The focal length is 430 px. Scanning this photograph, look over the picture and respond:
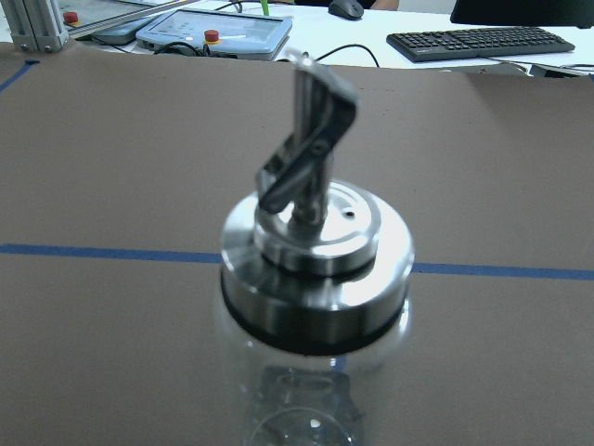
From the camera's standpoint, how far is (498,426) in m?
0.245

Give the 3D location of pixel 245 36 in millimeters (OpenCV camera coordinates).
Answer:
(-112, -394, 914)

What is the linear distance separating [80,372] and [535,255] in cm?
34.4

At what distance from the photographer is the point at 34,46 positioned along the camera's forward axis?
590 mm

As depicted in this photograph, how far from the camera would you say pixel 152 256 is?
328 millimetres

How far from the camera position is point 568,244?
36.6cm

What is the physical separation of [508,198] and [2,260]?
0.433 metres

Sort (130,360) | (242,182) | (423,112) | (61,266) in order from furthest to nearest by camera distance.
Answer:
(423,112)
(242,182)
(61,266)
(130,360)

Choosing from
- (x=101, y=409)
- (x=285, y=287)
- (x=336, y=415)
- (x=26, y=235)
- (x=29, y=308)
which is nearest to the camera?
(x=285, y=287)

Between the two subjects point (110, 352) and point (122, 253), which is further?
point (122, 253)

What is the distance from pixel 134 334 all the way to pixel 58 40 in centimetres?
50.1

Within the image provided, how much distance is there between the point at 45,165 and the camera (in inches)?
16.11

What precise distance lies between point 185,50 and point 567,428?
86.8 cm

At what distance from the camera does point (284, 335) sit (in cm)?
10.9

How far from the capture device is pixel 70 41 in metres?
0.611

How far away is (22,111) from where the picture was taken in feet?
1.585

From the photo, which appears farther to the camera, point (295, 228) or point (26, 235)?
point (26, 235)

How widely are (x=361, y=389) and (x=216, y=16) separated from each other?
41.22 inches

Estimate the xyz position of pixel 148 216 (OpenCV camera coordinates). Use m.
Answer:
(-0.127, -0.004, 0.363)

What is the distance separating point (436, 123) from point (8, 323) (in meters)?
0.466

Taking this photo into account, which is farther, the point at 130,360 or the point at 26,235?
the point at 26,235

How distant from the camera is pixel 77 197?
377mm

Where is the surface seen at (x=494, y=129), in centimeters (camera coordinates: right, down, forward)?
(23.4, -11.0, 51.3)
